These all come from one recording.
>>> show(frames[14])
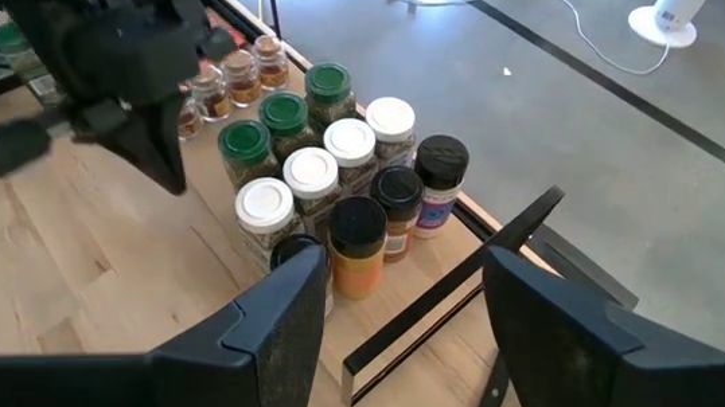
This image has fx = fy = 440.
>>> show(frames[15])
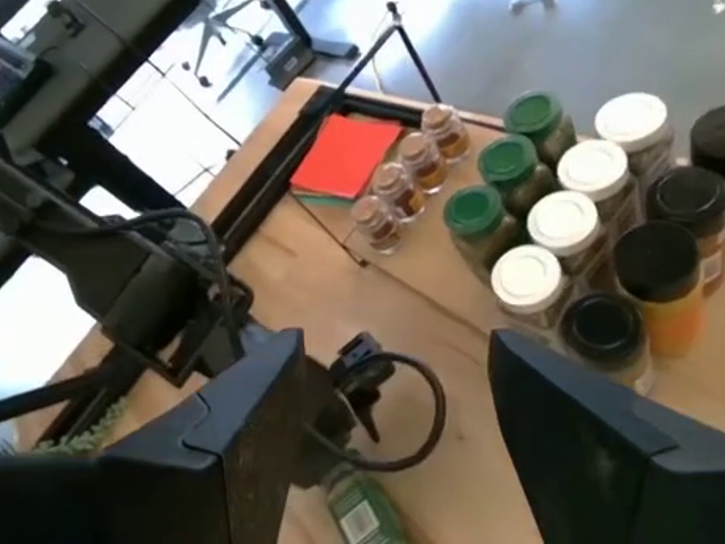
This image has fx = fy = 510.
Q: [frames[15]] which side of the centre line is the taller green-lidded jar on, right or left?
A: right
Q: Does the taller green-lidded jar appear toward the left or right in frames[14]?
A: left
